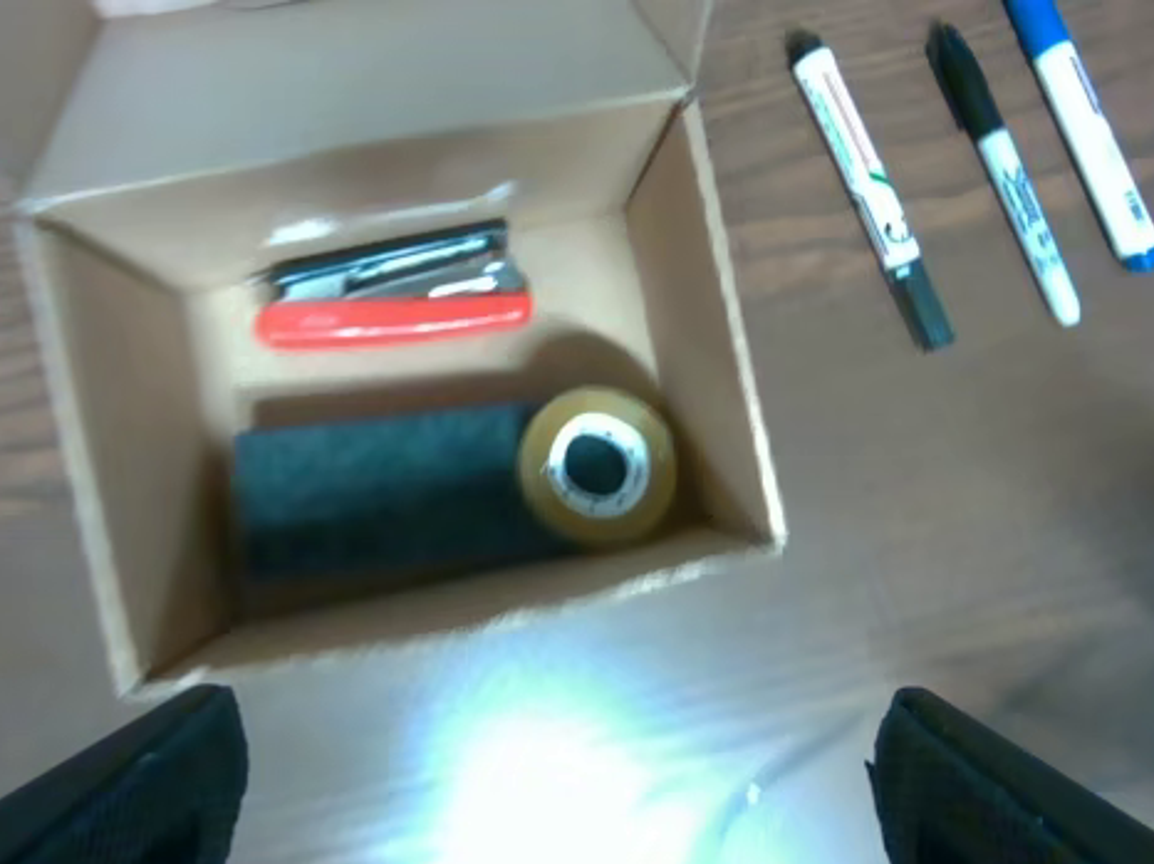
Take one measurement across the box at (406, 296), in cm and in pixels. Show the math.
Actual size ≈ 19.1 cm
Opposite edges: (43, 351), (726, 249)
Apparent size = √((726 − 43)² + (351 − 249)²) = 691 px
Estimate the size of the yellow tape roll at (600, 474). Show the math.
Actual size ≈ 5.5 cm
Opposite edges: (596, 389), (596, 545)
Apparent size = 545 − 389 = 156 px
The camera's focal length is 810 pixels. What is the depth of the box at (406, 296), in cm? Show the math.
Distance from the camera = focal length × actual size / apparent size = 810 × 19.1 / 691 = 22.4 cm
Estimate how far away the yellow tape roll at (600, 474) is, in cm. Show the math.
Distance from the camera = focal length × actual size / apparent size = 810 × 5.5 / 156 = 28.6 cm
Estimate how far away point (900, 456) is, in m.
0.34
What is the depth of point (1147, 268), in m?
0.34
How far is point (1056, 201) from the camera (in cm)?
34.5
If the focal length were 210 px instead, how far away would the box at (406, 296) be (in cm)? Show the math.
Distance from the camera = focal length × actual size / apparent size = 210 × 19.1 / 691 = 5.8 cm
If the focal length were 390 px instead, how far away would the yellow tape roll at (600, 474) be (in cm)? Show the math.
Distance from the camera = focal length × actual size / apparent size = 390 × 5.5 / 156 = 13.8 cm
